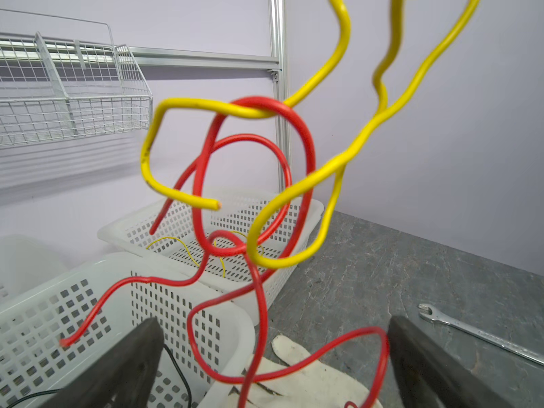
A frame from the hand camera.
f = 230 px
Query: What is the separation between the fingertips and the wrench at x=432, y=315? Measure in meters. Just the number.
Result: 0.337
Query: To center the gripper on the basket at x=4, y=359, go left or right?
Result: left
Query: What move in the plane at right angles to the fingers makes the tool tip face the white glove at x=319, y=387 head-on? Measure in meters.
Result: 0.055 right, then 0.193 down
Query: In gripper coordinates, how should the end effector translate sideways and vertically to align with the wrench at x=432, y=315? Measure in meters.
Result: 0.230 right, then 0.190 down
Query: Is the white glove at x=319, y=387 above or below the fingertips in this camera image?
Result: Below
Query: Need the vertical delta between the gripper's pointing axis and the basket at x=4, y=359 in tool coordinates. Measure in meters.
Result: 0.156 down
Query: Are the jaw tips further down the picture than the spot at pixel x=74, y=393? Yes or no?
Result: No
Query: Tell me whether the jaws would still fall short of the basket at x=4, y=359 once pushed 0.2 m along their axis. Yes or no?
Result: No
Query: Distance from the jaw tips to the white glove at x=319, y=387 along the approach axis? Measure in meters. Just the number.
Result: 0.076
